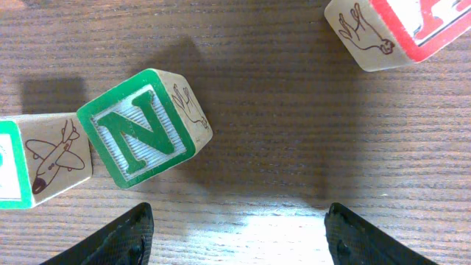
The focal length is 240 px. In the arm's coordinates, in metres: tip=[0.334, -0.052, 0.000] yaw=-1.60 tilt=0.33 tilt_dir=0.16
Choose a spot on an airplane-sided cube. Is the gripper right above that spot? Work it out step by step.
Airplane-sided cube: pixel (47, 159)
Spot straight below the gripper: (236, 205)
Gap right in the picture ≈ -0.066 m
Gap up in the picture ≈ 0.025 m
Picture right, in the arm's axes = (cos(yaw), sin(yaw)) = (cos(-1.60), sin(-1.60)) = (-0.029, -1.000)
Picture up, in the arm's axes = (-sin(yaw), cos(yaw)) = (1.000, -0.029)
Move = gap right × picture right + gap up × picture up = -0.066 × (-0.029, -1.000) + 0.025 × (1.000, -0.029) = (0.027, 0.065) m
Target = tip + move = (0.334, -0.052) + (0.027, 0.065) = (0.361, 0.013) m
Length of the move = √(0.027² + 0.065²) = 0.070 m
Lined up (within 0.02 m)? 0.070 ≥ 0.02, so no
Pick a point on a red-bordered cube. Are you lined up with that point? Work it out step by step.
Red-bordered cube: pixel (402, 29)
Spot straight below the gripper: (236, 205)
Gap right in the picture ≈ 0.046 m
Gap up in the picture ≈ 0.065 m
Picture right, in the arm's axes = (cos(yaw), sin(yaw)) = (cos(-1.60), sin(-1.60)) = (-0.029, -1.000)
Picture up, in the arm's axes = (-sin(yaw), cos(yaw)) = (1.000, -0.029)
Move = gap right × picture right + gap up × picture up = 0.046 × (-0.029, -1.000) + 0.065 × (1.000, -0.029) = (0.064, -0.048) m
Target = tip + move = (0.334, -0.052) + (0.064, -0.048) = (0.398, -0.100) m
Length of the move = √(0.064² + (-0.048)²) = 0.080 m
Lined up (within 0.02 m)? 0.080 ≥ 0.02, so no
